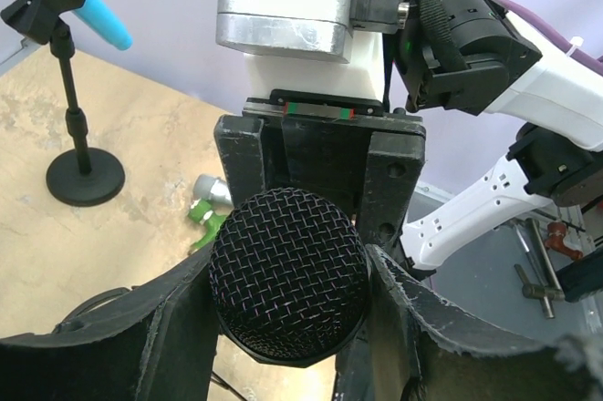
The black microphone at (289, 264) is where the stand at (86, 172) has to end up. Which way does it move, left or right?
Right
To put the black microphone at the stand at (86, 172), which way in the frame must it move? Answer with up or down.
Up
Does the black microphone measure wider than 20 millimetres?
Yes
